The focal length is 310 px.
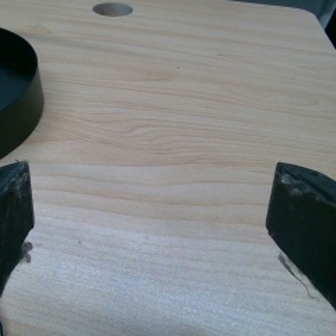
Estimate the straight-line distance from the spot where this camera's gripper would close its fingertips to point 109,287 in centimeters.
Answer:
5.4

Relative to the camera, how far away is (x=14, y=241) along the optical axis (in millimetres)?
78

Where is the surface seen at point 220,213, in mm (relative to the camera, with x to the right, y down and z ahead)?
(28, 25, 171)

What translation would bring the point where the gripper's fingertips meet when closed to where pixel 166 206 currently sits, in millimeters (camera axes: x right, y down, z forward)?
(6, 15, 56)

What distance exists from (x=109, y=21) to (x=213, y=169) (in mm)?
243

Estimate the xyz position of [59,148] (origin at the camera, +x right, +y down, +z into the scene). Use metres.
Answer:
(-0.069, -0.012, 0.187)

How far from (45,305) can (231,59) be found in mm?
269

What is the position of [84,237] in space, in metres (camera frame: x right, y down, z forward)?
(-0.042, 0.035, 0.148)

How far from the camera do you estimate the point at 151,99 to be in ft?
0.784

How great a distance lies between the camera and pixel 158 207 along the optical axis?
0.168m

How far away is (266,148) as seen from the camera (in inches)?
8.48

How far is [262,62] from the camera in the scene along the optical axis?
1.010 feet

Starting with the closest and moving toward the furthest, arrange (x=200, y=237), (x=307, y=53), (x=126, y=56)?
(x=200, y=237)
(x=126, y=56)
(x=307, y=53)

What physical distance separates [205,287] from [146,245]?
33 millimetres

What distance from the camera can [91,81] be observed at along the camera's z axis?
24.7 cm

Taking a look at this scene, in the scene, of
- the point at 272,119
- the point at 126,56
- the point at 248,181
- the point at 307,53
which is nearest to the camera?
the point at 248,181

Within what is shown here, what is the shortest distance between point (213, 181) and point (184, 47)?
0.596ft

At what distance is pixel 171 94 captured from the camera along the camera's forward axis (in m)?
0.248

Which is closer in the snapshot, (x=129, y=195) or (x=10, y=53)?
(x=129, y=195)

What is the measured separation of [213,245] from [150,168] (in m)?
0.059

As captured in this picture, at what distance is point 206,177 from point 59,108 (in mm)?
117

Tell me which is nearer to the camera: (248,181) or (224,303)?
(224,303)

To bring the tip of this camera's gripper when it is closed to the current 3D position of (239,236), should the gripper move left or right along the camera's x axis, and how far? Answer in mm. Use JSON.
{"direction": "right", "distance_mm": 44}

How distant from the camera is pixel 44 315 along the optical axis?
12.0 cm

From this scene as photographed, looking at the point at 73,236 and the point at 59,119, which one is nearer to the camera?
the point at 73,236

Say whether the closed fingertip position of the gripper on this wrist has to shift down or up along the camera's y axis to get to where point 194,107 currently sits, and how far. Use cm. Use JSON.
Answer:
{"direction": "up", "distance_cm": 5.3}

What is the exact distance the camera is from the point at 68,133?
19.8 cm
